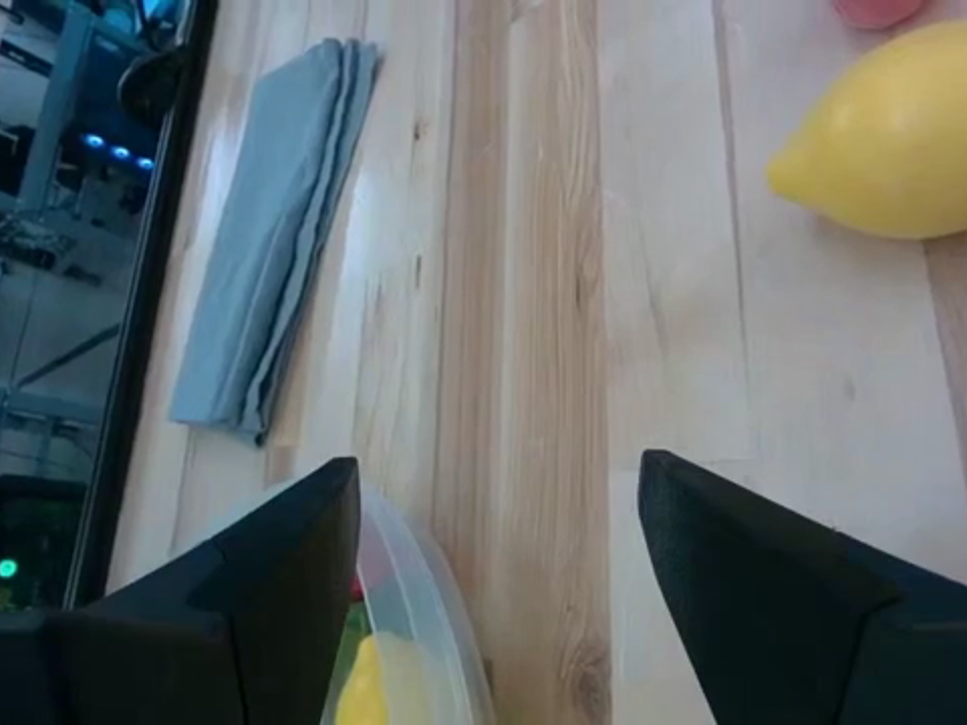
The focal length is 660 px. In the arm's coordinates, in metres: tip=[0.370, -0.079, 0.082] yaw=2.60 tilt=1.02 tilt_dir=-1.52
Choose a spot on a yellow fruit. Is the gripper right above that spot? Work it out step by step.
Yellow fruit: at (933, 139)
Where the gripper would land: (722, 550)
Error right in the picture ≈ 0.073 m
Error up in the picture ≈ 0.067 m
Picture right, in the arm's axes = (cos(yaw), sin(yaw)) = (cos(2.60), sin(2.60)) = (-0.857, 0.516)
Picture up, in the arm's axes = (-sin(yaw), cos(yaw)) = (-0.516, -0.857)
Move = error right · picture right + error up · picture up = 0.073 · (-0.857, 0.516) + 0.067 · (-0.516, -0.857) = (-0.097, -0.020) m
New position = tip + move = (0.370, -0.079) + (-0.097, -0.020) = (0.273, -0.099) m
Length of the move = √((-0.097)² + (-0.020)²) = 0.099 m
Lined up (within 0.02 m)? 0.099 ≥ 0.02, so no
